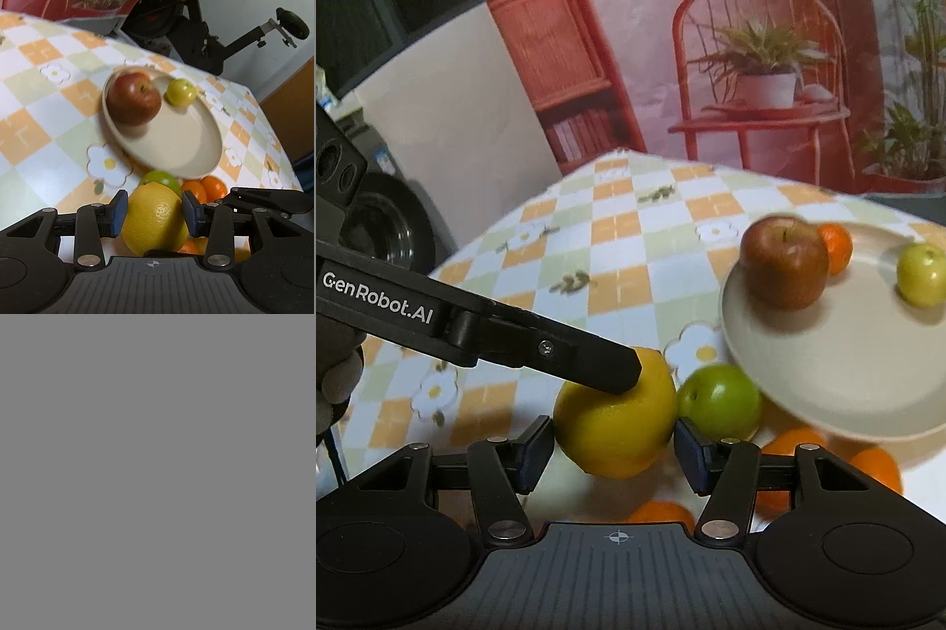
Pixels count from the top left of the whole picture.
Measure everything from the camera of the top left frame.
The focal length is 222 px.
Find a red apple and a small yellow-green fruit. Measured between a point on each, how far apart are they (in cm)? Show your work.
Red apple: at (133, 100), depth: about 24.3 cm
Small yellow-green fruit: at (181, 92), depth: about 33.7 cm
Difference in the image plane: about 7.3 cm
Depth difference = 33.7 - 24.3 = 9.4 cm
Distance = sqrt(difference in the image plane^2 + depth difference^2) = sqrt(7.3^2 + 9.4^2) = 11.9 cm
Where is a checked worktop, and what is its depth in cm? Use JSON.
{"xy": [11, 97], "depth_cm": 21.6}
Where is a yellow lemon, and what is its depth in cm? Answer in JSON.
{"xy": [155, 223], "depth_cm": 14.2}
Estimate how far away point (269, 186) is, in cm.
39.6
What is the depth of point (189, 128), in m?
0.35
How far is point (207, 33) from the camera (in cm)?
96.9
